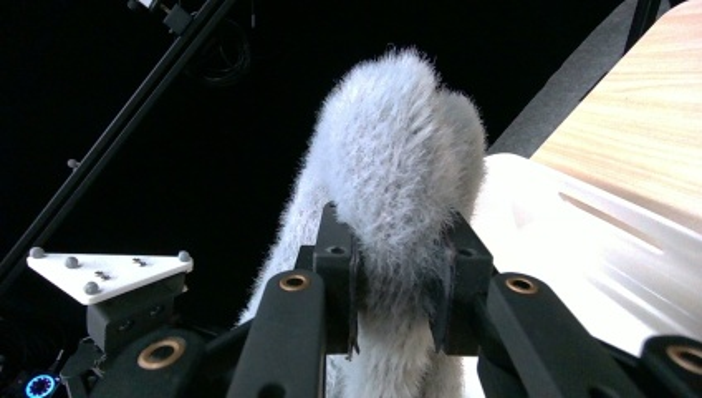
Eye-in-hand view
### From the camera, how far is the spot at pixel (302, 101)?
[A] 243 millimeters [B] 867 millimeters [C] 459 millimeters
B

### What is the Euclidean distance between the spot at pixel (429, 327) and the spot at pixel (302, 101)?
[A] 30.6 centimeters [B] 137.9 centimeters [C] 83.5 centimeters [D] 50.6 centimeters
C

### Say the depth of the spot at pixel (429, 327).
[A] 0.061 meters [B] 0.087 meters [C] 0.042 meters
B

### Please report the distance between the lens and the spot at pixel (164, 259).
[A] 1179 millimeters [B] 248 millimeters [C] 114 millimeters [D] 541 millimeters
B

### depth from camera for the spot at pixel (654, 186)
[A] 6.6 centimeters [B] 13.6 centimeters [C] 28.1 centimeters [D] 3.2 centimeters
C

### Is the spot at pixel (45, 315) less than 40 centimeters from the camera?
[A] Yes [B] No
B

